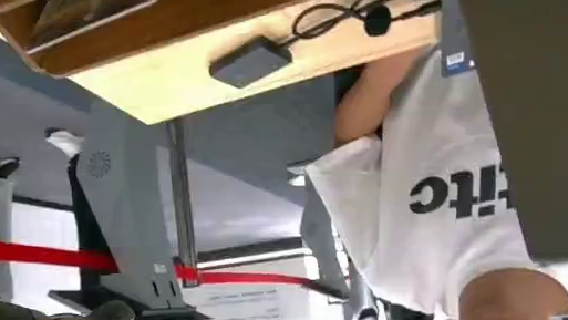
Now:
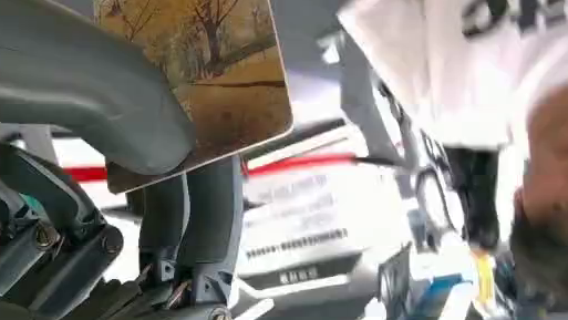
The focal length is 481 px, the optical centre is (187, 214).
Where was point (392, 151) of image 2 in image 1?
[341, 281]
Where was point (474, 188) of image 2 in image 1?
out of view
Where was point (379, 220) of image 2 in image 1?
out of view
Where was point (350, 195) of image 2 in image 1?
[297, 313]
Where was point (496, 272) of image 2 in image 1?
out of view
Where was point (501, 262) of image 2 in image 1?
out of view
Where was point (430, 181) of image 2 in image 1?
out of view
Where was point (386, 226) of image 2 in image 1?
out of view
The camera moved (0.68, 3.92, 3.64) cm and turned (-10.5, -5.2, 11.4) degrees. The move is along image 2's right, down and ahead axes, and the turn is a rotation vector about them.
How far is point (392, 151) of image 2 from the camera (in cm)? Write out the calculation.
In image 1: (341, 281)
Lens distortion: small
With the camera's turn undone = (341, 281) rotated by (10.5, 5.2, -11.4) degrees = (392, 157)
Shift in y = 157 - 151 = 6 px, too small to triangulate
Depth by eye ≈ 323.6 cm
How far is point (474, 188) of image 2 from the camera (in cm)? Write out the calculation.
In image 1: out of view, so can't triangulate
Depth by eye ≈ 177.2 cm
